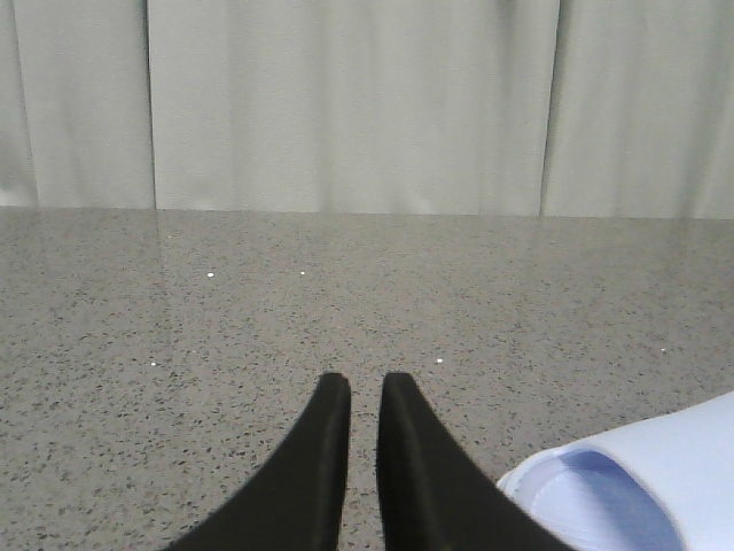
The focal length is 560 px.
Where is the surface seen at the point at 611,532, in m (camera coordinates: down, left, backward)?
(0.099, -0.087, -0.202)

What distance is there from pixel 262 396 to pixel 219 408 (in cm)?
2.2

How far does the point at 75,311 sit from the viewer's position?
382mm

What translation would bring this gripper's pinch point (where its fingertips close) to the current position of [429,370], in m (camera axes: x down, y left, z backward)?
(0.036, -0.037, -0.214)

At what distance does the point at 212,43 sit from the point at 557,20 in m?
0.351

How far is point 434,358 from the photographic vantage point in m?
0.344

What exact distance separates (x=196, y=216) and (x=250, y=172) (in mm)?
73

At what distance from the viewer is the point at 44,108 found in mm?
560

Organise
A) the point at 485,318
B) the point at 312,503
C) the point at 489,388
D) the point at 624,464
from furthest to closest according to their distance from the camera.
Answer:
the point at 485,318 → the point at 489,388 → the point at 624,464 → the point at 312,503

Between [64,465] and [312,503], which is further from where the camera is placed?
[64,465]

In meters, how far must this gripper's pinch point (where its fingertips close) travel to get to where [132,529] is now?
0.150

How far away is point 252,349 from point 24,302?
0.174 m

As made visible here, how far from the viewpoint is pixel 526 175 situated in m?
0.640

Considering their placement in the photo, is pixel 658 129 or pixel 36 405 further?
pixel 658 129

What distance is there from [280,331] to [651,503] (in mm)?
229

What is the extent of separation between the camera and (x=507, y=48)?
589mm

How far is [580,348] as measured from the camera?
0.363 metres

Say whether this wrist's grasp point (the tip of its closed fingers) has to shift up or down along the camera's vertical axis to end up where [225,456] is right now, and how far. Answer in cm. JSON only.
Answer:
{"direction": "down", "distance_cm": 5.8}

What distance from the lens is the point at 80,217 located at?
0.574m

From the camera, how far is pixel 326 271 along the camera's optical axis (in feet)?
1.538

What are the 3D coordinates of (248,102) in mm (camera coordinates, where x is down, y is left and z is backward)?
(-154, 123, -582)

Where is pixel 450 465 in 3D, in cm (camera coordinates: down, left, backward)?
(3.0, -1.2, -8.0)

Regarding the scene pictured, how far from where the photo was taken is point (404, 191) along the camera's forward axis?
629 millimetres

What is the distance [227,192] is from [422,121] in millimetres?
223

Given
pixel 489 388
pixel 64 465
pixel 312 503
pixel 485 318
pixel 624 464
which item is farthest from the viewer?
pixel 485 318

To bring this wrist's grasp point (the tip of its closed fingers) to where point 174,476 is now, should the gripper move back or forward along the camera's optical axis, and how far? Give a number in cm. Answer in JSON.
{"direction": "forward", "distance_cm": 12.5}

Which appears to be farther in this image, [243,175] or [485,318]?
[243,175]
